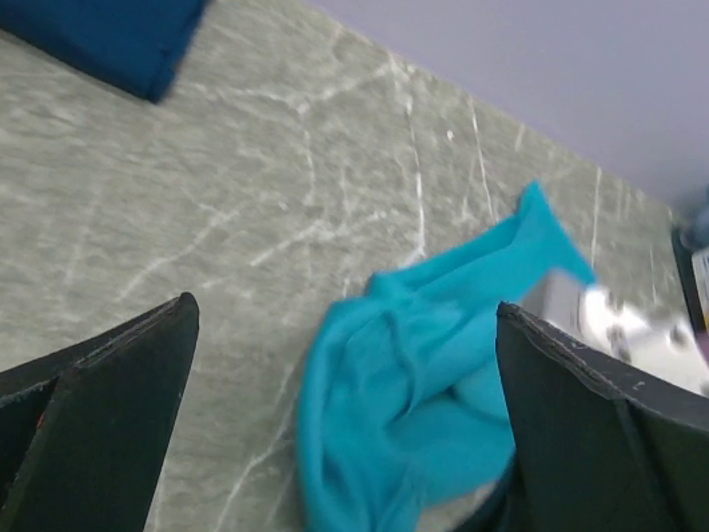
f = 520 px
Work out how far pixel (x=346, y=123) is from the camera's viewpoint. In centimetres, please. The depth is 53.7 cm.
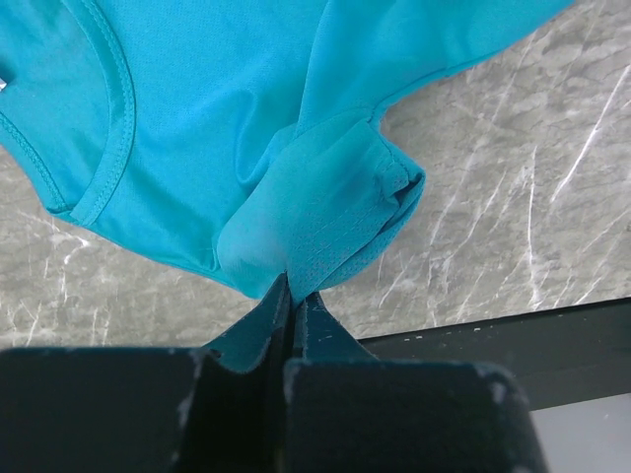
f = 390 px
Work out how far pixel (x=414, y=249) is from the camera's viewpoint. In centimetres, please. The depth is 29.6 cm.
